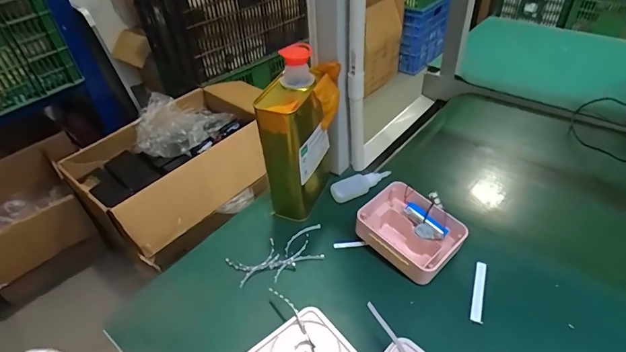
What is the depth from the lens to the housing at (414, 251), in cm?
54.8
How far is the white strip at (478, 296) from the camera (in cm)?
50.1
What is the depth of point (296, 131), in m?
0.53
